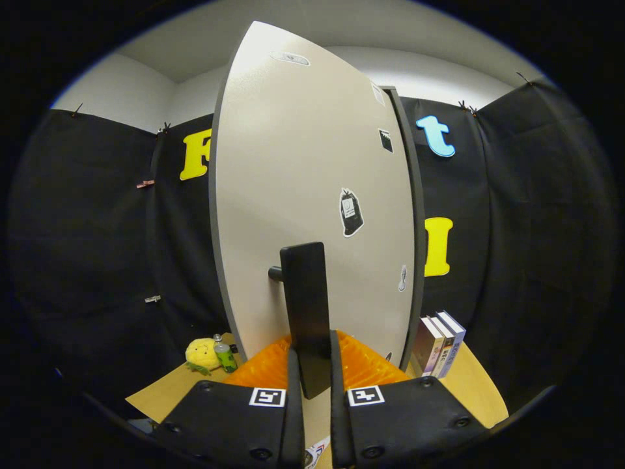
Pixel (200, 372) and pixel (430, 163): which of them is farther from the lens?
Pixel (430, 163) is farther.
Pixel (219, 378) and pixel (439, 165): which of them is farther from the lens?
Pixel (439, 165) is farther.
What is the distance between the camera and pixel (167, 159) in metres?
0.860 meters from the camera.
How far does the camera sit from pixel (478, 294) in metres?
I'd say 0.817 meters.
